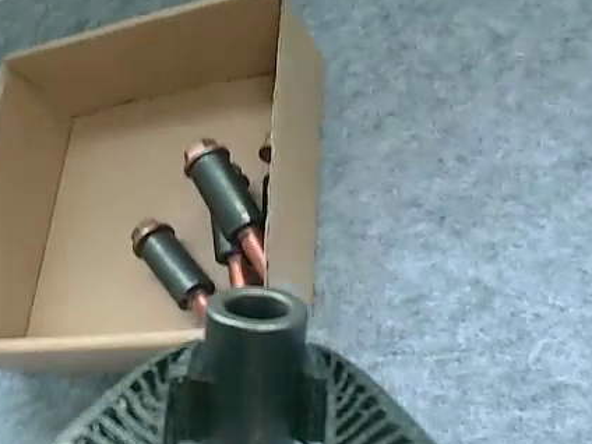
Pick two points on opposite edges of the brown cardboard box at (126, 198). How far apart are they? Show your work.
True span ≈ 15.3 cm
Opposite edges: (120, 368), (133, 19)
Span in pixels = √((133 - 120)² + (368 - 19)²) = 349 px
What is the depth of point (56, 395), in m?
0.290
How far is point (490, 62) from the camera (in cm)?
26.1
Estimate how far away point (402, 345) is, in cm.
23.2
